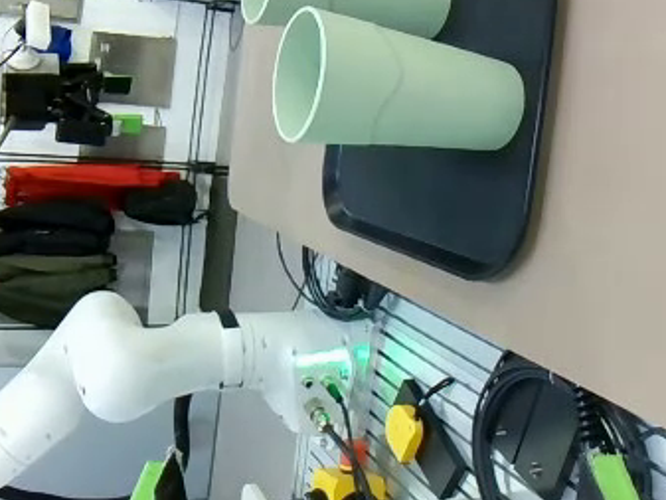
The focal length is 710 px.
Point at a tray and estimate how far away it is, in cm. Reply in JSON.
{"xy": [451, 210], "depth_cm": 56.6}
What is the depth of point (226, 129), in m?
4.351
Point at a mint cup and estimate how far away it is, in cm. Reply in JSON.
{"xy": [354, 82], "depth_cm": 41.4}
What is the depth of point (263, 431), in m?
3.819
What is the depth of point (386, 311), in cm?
96.1
